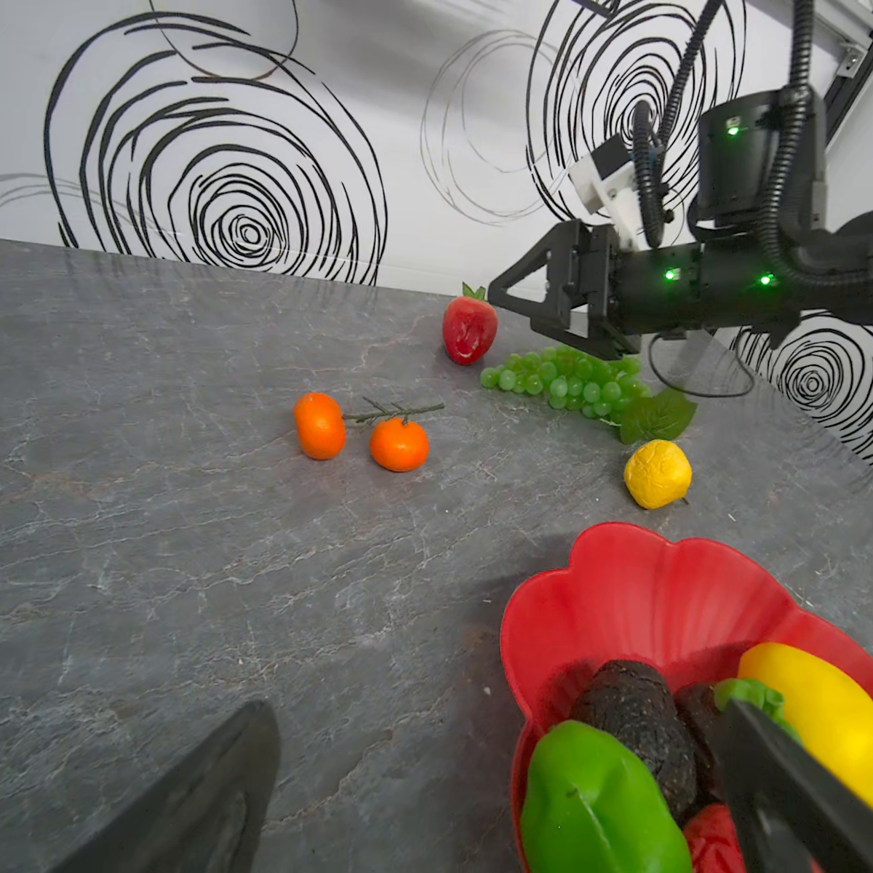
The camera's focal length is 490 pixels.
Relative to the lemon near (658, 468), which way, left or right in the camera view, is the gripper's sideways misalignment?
Left
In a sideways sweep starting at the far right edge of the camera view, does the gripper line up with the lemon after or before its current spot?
Before
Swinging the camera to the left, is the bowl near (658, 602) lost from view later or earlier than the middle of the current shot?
Earlier
